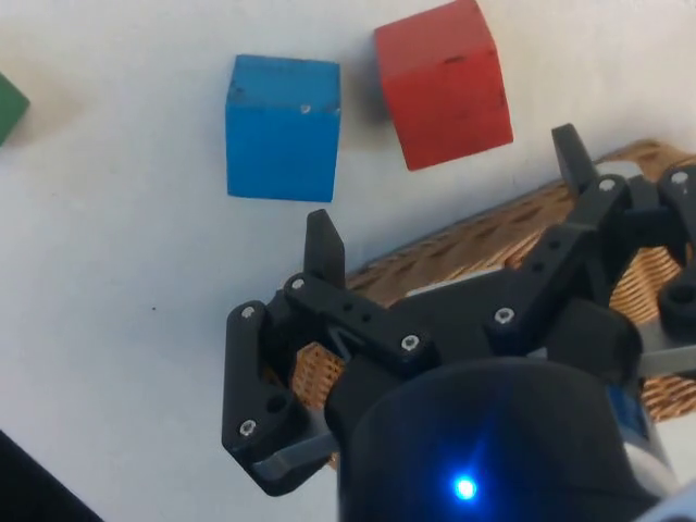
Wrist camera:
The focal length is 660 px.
> Turn the photo upside down with a half-turn. Is the red block located at column 444, row 84 then to the left or right of the blue block located at column 283, row 128?
A. left
B. right
A
> In the camera image, which one lacks the other on its left side: the red block located at column 444, row 84 or the blue block located at column 283, row 128?
A. the red block
B. the blue block
B
